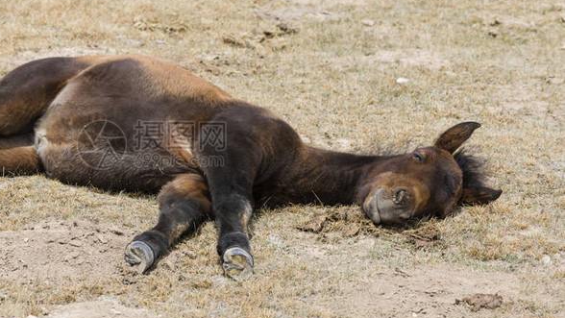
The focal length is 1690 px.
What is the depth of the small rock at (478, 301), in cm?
1025.0
